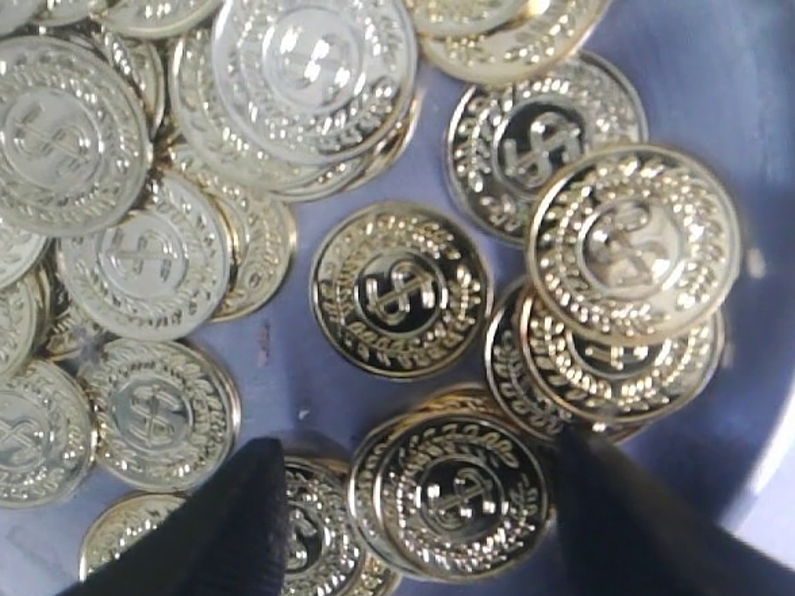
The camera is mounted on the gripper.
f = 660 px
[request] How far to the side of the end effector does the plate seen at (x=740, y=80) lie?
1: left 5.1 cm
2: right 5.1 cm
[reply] 2
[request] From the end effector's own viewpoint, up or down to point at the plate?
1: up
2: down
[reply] 1
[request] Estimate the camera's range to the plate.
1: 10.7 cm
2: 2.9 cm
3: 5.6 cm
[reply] 1
